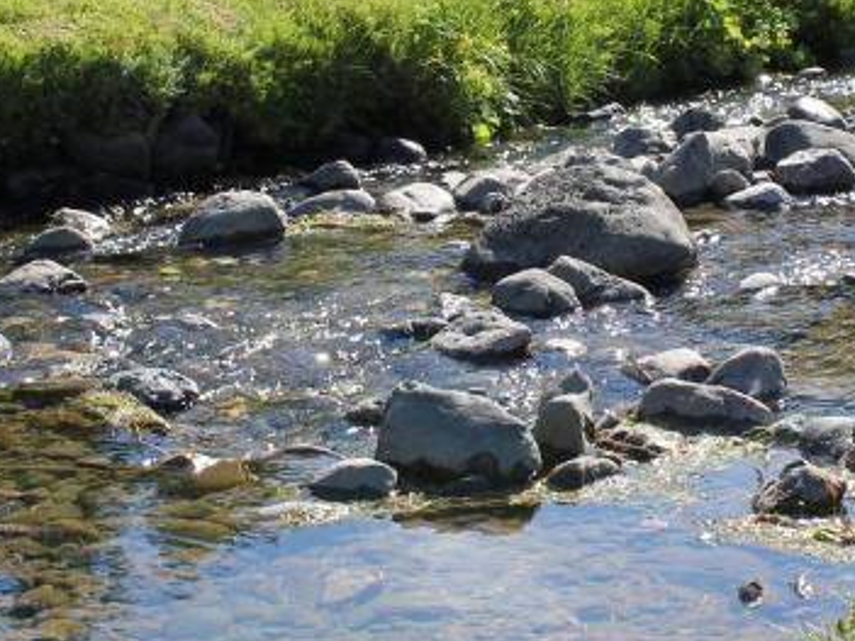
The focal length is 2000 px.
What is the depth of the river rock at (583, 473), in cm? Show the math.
Endpoints: (546, 486), (618, 458)
Actual span: about 36.9 cm
Apparent span = sqrt((618 - 546)^2 + (486 - 458)^2) = 77 px
Depth = focal length * actual span / apparent span = 2000 * 36.9 / 77 = 958.4 cm
